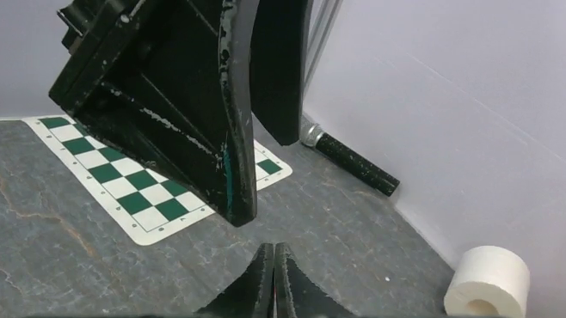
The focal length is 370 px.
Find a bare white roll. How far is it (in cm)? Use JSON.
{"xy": [491, 281], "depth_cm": 50.0}
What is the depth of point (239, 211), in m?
0.156
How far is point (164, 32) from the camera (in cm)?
11.6
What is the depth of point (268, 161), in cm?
71.1
